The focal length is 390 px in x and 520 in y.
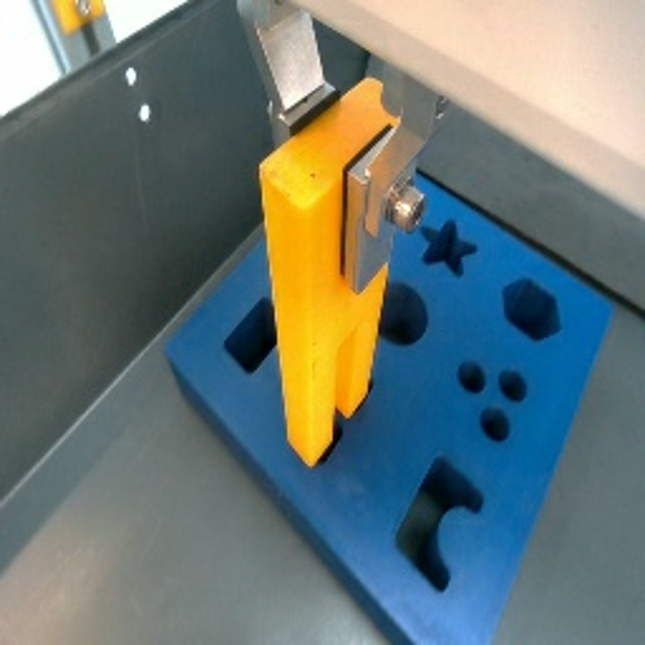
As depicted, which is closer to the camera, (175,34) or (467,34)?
(467,34)

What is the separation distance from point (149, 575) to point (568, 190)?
409 mm

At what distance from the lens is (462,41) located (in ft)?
0.23

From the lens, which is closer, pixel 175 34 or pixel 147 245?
pixel 175 34

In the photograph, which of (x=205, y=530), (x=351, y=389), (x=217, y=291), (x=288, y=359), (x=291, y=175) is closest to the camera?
(x=291, y=175)

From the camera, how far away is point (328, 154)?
118 millimetres

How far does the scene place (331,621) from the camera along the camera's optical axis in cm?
23.9

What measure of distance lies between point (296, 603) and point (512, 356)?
18.6 cm

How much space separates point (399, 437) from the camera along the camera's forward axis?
0.24 metres

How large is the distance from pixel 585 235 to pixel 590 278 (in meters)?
0.03

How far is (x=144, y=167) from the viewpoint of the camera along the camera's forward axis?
28.5 centimetres

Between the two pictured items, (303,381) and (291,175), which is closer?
(291,175)

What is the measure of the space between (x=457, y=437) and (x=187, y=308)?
9.06 inches

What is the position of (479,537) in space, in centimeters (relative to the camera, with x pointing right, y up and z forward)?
(9.0, -8.9, 21.3)

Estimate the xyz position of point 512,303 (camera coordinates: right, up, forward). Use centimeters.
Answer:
(15.6, 1.1, 30.9)

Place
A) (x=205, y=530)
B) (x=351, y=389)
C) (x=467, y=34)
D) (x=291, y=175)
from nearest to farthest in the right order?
(x=467, y=34)
(x=291, y=175)
(x=351, y=389)
(x=205, y=530)

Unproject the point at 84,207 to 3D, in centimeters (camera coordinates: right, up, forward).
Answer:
(-15.4, 5.7, 26.0)

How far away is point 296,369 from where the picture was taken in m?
0.17

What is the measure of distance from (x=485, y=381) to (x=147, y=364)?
254 millimetres

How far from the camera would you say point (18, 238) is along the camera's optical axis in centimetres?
23.5

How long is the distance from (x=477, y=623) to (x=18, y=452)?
0.976 ft

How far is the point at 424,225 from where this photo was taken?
0.32 metres

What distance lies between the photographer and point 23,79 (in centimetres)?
26.3
